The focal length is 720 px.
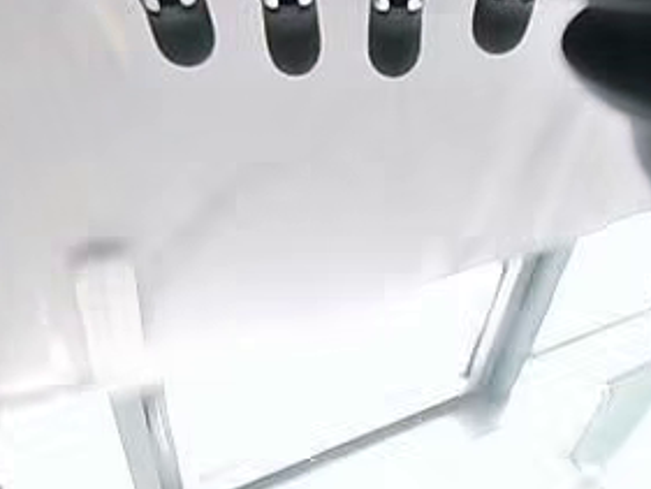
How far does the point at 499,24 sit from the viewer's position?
0.17 metres

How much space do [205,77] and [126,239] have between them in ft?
0.69

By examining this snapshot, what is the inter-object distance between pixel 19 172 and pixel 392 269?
0.52 meters

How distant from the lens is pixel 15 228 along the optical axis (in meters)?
0.77

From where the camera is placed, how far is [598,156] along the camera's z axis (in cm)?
108.4

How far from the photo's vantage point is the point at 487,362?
6.717 feet

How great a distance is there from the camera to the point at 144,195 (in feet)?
2.65

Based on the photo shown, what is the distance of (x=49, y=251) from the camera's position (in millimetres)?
806

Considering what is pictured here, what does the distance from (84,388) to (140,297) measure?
153 millimetres

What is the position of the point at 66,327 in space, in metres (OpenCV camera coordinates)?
(-0.300, 0.097, 0.883)

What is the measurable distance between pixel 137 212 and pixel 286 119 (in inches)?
7.54

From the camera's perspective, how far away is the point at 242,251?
3.004 feet

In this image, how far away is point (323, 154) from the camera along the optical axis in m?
0.87

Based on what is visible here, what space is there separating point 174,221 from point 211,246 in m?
0.07

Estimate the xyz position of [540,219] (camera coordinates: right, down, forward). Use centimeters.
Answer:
(34.8, -4.1, 113.3)

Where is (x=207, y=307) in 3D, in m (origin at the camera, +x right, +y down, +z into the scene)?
(-0.150, 0.081, 0.952)

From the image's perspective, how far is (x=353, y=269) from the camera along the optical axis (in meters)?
1.02
